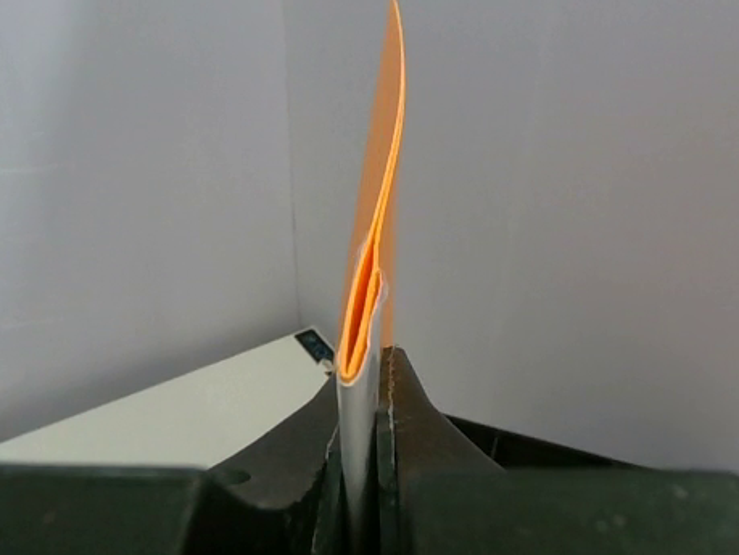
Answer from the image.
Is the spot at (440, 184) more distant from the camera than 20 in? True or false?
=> True.
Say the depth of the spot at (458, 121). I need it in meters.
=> 0.577 m.
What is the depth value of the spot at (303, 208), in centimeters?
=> 87.8 cm.
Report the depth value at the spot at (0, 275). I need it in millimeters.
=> 719 mm.
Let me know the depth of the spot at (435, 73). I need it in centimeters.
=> 58.2 cm.
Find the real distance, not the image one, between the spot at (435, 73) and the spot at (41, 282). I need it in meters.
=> 0.510 m.
